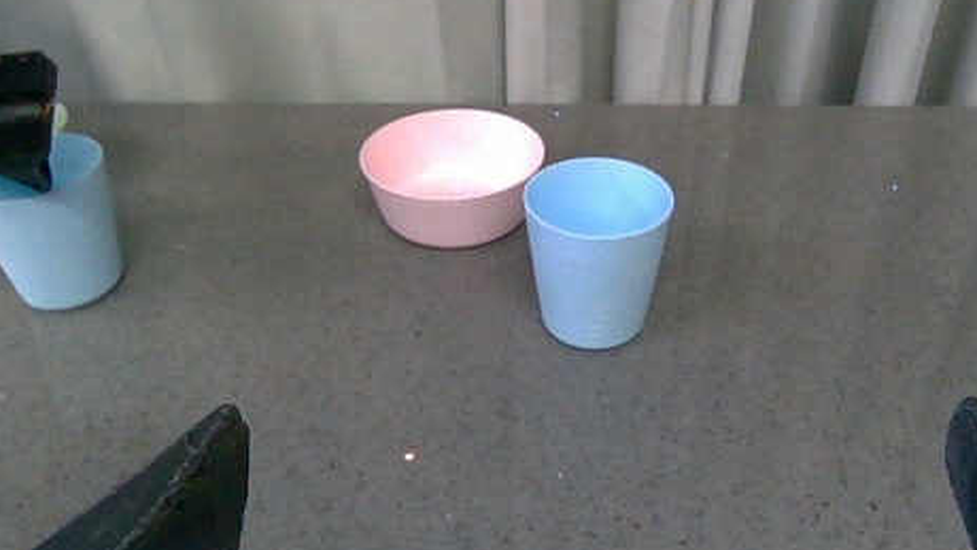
### what length is the cup at column 597, row 213
[a] 16.8 cm [b] 10.3 cm [c] 6.4 cm [d] 3.9 cm
[b] 10.3 cm

